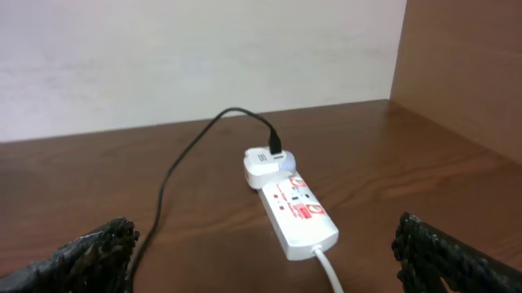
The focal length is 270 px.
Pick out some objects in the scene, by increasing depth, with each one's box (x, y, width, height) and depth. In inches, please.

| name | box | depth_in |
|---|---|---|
| white USB charger | [244, 147, 99, 146] | 11.5 |
| white power strip | [259, 173, 79, 87] | 11.5 |
| black USB cable | [127, 107, 155, 186] | 14.1 |

